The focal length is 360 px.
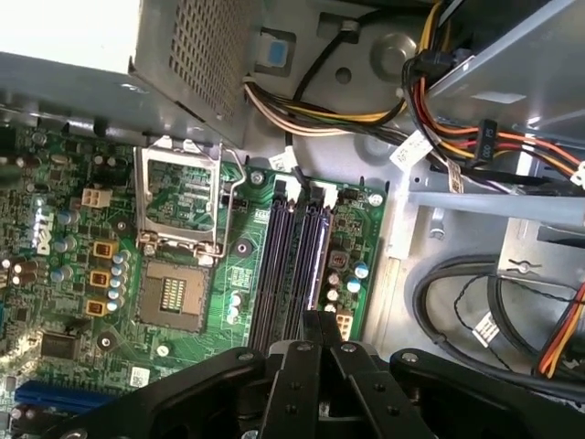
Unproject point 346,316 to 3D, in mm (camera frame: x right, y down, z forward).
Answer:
(31, 55, 212)

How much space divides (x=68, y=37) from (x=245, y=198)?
0.483 ft

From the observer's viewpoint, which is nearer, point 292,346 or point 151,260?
point 292,346

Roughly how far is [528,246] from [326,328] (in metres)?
0.11

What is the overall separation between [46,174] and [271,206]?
138 mm

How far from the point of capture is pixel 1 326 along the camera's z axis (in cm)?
22.5

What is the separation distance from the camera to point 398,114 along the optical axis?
0.21m

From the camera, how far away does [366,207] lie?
21.8 centimetres

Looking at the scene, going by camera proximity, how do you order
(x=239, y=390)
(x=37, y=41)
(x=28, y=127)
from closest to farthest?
(x=37, y=41) < (x=239, y=390) < (x=28, y=127)

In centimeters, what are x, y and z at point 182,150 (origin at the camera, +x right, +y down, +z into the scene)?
(-5.8, -3.8, 18.9)

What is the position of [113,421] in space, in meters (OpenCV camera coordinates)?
(-0.039, 0.043, 0.078)

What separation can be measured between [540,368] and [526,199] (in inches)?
5.36

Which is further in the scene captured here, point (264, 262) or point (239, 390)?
point (264, 262)

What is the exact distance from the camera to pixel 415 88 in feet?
0.56

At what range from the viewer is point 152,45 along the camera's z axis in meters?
0.08

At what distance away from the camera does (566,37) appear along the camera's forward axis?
0.10m

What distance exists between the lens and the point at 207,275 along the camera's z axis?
8.60 inches

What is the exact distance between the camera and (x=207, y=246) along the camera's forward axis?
0.21 m

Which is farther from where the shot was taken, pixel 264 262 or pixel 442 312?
pixel 442 312

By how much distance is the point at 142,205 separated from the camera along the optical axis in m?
0.20

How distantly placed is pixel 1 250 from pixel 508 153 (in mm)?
317

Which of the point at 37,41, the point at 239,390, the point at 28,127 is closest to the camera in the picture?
the point at 37,41

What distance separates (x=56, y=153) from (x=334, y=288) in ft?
0.60
